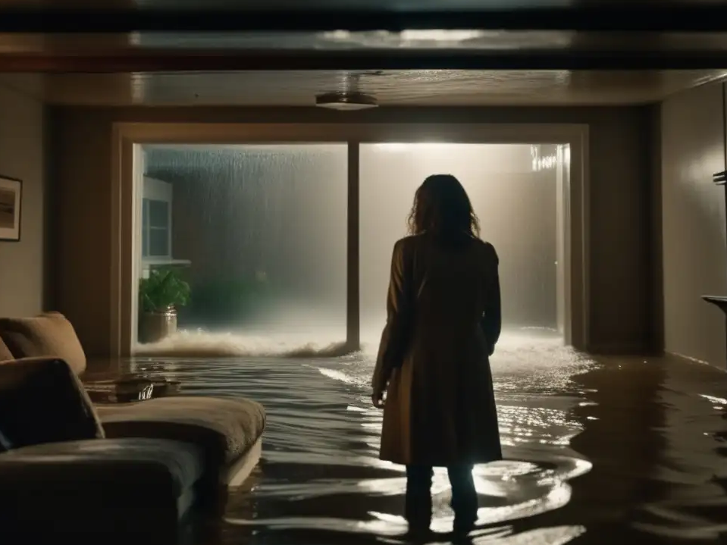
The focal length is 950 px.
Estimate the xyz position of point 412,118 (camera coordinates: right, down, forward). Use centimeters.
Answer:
(53, -166, 1026)

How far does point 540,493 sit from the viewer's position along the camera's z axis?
424 cm

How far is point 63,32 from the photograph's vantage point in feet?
21.2

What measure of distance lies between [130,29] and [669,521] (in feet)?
15.1

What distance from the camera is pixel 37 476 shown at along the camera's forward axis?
319cm

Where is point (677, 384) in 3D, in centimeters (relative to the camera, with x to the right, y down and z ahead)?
(256, 92, 776)

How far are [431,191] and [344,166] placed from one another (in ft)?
23.7

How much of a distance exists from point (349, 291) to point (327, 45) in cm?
381

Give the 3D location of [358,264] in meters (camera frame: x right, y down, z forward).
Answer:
(-0.06, -0.08, 10.47)

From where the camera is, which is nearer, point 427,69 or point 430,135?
point 427,69

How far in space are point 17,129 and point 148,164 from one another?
70.1 inches

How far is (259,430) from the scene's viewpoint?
481 centimetres

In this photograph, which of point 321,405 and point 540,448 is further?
point 321,405

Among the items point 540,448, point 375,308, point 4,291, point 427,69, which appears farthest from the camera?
point 375,308

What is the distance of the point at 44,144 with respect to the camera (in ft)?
32.6

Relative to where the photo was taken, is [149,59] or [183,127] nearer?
[149,59]

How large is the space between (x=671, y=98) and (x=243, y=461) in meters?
6.99

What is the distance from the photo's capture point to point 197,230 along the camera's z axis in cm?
1086

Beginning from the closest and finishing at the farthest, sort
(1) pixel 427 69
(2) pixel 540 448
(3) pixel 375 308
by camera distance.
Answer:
(2) pixel 540 448, (1) pixel 427 69, (3) pixel 375 308

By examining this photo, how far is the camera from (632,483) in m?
4.42

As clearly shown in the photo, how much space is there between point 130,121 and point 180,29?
160 inches

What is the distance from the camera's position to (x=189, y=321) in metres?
10.8

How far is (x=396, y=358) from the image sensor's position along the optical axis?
3637 mm
